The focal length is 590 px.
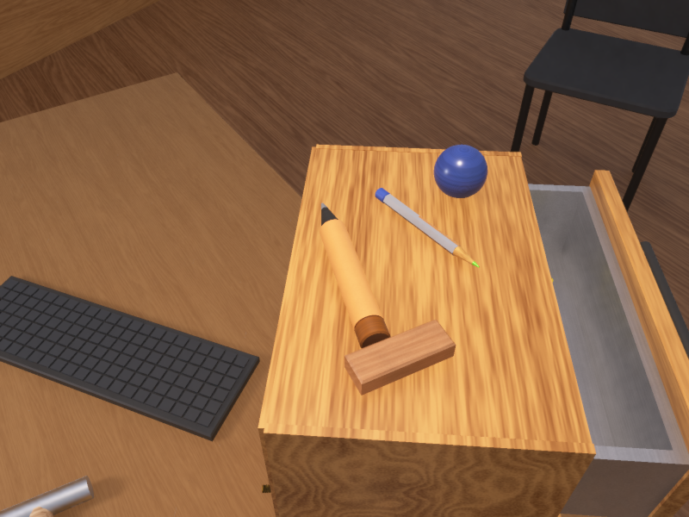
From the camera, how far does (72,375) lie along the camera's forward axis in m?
0.793

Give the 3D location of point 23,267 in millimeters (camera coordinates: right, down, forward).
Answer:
(-519, 15, 958)

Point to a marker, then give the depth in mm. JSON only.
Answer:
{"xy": [352, 281], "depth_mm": 365}

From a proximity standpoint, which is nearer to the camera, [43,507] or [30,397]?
[43,507]

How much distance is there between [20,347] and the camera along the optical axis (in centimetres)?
82.2

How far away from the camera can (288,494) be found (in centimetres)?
36.2

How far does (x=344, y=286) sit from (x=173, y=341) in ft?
1.749

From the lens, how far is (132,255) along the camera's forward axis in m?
0.978

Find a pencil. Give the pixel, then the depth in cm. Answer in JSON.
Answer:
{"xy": [424, 226], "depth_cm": 41.9}

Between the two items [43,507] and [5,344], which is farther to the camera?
[5,344]

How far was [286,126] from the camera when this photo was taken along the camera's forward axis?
243.4cm

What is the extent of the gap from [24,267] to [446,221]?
793mm

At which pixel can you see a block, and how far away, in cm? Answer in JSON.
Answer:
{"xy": [399, 356], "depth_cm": 33.1}

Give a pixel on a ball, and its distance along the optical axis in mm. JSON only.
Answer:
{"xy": [460, 171], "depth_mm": 425}

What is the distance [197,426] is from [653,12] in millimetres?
1883

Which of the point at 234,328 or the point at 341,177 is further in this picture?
the point at 234,328

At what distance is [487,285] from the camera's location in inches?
15.27

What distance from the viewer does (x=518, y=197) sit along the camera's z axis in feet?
1.488

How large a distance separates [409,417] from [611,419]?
0.600 feet

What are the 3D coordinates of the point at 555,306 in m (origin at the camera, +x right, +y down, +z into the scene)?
(0.134, 0.030, 0.375)

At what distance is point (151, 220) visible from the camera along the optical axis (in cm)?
104.2
